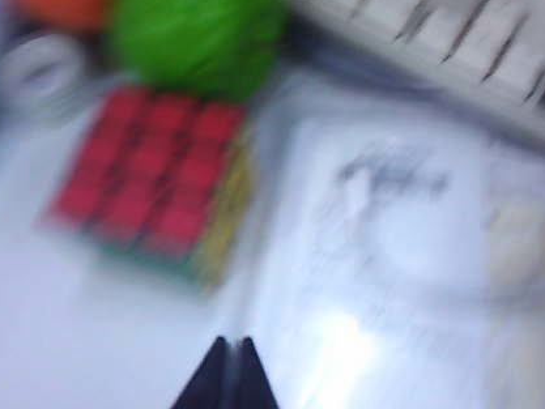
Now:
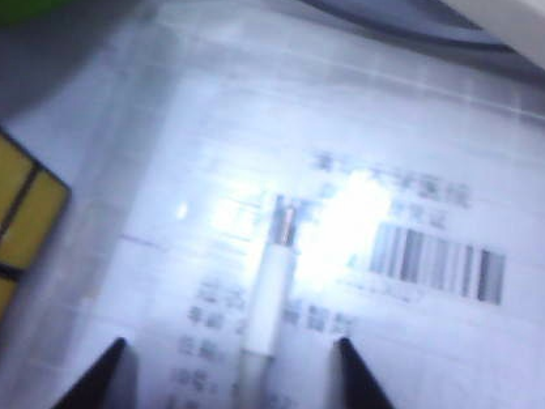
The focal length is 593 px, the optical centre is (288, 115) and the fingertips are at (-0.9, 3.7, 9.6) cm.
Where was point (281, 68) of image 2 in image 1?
[343, 120]
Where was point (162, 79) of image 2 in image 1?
[288, 130]
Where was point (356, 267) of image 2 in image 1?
[388, 183]
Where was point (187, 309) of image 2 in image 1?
[317, 207]
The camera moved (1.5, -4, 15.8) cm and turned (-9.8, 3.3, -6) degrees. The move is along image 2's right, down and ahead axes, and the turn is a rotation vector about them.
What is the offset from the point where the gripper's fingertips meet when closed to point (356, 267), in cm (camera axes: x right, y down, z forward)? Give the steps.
Same point in image 1: (388, 183)
Lens distortion: small
Corrected for the turn = (388, 183) rotated by (9.8, -3.3, 6) degrees = (350, 89)
Disparity in y = 89 - 267 = -178 px
Pixels from centre = 89 - 115 = -26 px
Depth = (focal length · move down - pixels from centre · move ahead) / disparity = (593 · (-4) - (-26) · 15.8) / (-178) = (-2372 - (-410.8)) / (-178) = -1961.2 / (-178) = 11.0 cm
Right of the camera = (x - centre x) · depth / focal length = (356 - 288) · 11.0 / 593 = 1.3 cm
Down from the camera = (y - centre y) · depth / focal length = (267 - 115) · 11.0 / 593 = 2.8 cm
From the fingertips = (right, down, depth) - fingertips = (1.3, 2.8, 11.0) - (-0.9, 3.7, 9.6) = (2.2, -0.9, 1.4) cm
Would closing now pinch that exact spot? no
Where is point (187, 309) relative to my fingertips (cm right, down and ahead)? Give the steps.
Same point in image 1: (317, 207)
Lens distortion: small
Corrected for the turn = (317, 207) rotated by (9.8, -3.3, 6) degrees = (278, 106)
Disparity in y = 106 - 309 = -203 px
Pixels from centre = 106 - 115 = -9 px
Depth = (focal length · move down - pixels from centre · move ahead) / disparity = (593 · (-4) - (-9) · 15.8) / (-203) = (-2372 - (-142.2)) / (-203) = -2229.8 / (-203) = 11.0 cm
Right of the camera = (x - centre x) · depth / focal length = (187 - 288) · 11.0 / 593 = -1.9 cm
Down from the camera = (y - centre y) · depth / focal length = (309 - 115) · 11.0 / 593 = 3.6 cm
From the fingertips = (right, down, depth) - fingertips = (-1.9, 3.6, 11.0) - (-0.9, 3.7, 9.6) = (-1.0, -0.1, 1.4) cm
Would closing now pinch that exact spot? maybe
